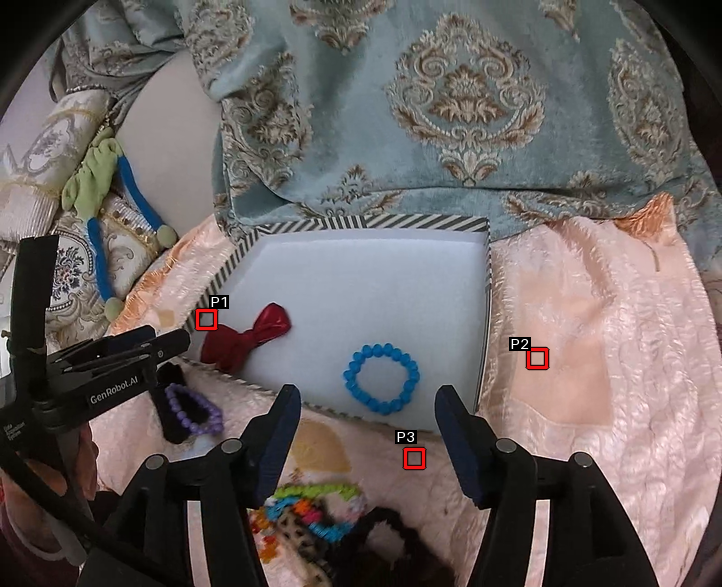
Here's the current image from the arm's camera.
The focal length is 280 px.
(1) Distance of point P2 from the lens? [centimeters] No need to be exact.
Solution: 19cm
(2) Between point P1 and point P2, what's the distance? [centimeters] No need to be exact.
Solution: 37cm
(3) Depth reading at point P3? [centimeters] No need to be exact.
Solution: 18cm
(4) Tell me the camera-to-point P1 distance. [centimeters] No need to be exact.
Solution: 33cm
